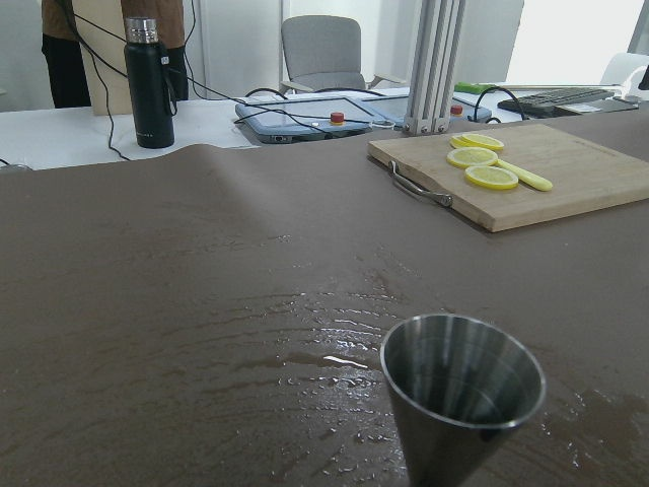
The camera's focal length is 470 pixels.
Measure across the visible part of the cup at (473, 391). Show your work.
True span ≈ 4.5 cm
Edge pixels: (394, 411), (542, 374)
Span in pixels = sqrt((542 - 394)^2 + (411 - 374)^2) = 153 px
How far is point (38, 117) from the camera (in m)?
1.05
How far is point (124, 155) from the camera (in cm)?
87.2
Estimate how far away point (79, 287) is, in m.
0.35
